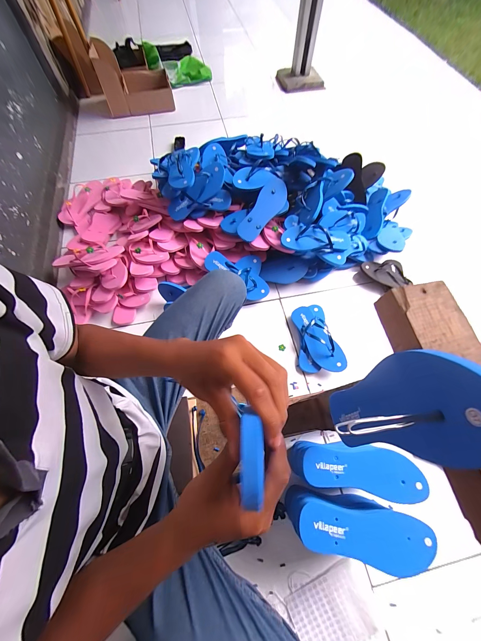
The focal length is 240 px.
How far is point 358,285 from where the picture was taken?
2.969ft

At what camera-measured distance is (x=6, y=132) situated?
84.0cm

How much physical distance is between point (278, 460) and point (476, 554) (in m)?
0.79

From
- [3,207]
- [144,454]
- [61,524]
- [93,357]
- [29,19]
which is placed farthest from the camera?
[29,19]

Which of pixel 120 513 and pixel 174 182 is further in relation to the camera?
pixel 174 182

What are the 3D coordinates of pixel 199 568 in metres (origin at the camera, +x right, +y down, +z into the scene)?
(-0.063, 0.381, 0.371)

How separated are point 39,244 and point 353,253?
1.11 metres

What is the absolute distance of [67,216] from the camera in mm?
950

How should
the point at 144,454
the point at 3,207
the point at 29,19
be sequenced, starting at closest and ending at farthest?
the point at 144,454 → the point at 3,207 → the point at 29,19

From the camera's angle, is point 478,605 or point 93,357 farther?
point 478,605

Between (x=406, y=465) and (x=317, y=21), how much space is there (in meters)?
1.89

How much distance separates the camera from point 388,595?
1.823ft

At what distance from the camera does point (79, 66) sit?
47.46 inches

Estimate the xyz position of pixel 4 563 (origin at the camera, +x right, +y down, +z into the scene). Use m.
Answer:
(-0.161, 0.166, 0.165)

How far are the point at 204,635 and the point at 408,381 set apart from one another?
0.43m

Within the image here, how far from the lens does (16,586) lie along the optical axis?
0.17m

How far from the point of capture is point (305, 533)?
0.44m

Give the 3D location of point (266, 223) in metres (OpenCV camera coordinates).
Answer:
(0.087, -0.327, 0.817)

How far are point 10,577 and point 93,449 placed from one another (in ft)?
0.34

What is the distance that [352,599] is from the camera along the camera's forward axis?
54.0cm

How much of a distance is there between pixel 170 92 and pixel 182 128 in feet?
0.63

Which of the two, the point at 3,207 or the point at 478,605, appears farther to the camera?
the point at 3,207

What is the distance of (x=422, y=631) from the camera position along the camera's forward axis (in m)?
0.53
